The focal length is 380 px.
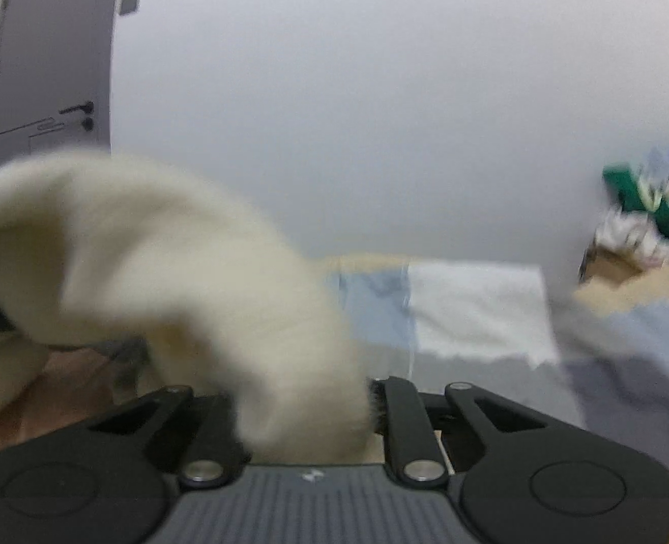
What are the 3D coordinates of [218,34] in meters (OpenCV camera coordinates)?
(-0.368, -0.779, 0.996)

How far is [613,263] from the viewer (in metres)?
0.84

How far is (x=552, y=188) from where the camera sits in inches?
38.49

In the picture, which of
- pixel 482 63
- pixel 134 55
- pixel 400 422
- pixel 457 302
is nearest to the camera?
pixel 400 422

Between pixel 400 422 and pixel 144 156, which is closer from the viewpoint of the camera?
pixel 400 422

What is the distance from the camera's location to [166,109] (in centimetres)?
111.2

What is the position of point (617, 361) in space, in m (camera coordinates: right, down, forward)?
(0.335, 0.104, 0.337)

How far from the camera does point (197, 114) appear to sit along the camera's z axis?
1.10m

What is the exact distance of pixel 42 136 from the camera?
1219 millimetres

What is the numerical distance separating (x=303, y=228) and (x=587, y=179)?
92.6cm

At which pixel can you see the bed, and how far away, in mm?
[471,307], 452 mm

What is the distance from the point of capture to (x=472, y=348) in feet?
1.37

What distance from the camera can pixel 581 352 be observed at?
1.216ft

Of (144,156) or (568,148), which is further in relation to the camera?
(144,156)

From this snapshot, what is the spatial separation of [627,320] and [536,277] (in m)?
0.19

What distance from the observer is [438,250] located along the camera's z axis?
1.11 meters

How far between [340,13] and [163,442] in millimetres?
1178

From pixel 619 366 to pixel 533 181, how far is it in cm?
79.9
